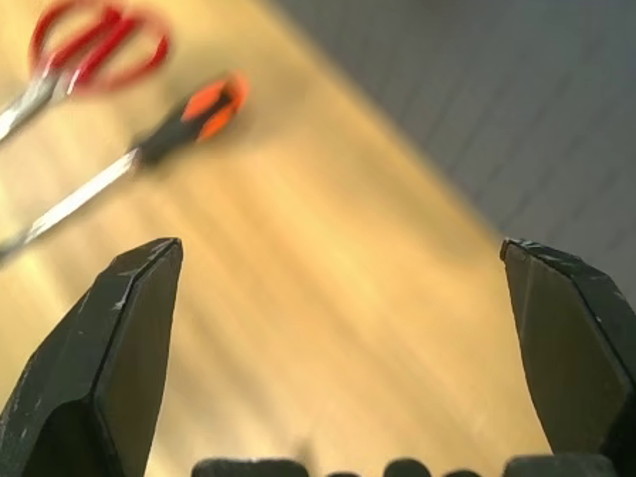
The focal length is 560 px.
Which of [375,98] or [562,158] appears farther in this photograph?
[375,98]

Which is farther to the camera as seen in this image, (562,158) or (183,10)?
(183,10)

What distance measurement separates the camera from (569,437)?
94 mm

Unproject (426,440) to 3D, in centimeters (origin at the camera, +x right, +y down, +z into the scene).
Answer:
(5.4, 10.1, 28.5)

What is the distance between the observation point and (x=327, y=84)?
15.97 inches

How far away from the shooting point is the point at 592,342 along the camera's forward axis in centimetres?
8.9

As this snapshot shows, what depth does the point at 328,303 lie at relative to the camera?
315mm

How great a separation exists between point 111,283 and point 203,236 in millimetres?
227

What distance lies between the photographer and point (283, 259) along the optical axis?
1.069 ft

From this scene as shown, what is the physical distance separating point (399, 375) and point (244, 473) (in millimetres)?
248

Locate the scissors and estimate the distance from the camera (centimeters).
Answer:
(85,50), 38.8 centimeters

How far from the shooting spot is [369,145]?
15.10 inches

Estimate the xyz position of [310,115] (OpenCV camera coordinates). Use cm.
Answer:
(-0.5, -8.6, 38.9)

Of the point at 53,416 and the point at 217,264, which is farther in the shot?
the point at 217,264

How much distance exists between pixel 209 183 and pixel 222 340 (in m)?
0.10

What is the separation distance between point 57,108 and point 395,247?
0.23 m

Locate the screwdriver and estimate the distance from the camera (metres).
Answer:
[134,165], 0.339 metres

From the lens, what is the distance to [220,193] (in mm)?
343

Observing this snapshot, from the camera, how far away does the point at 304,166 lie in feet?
1.20
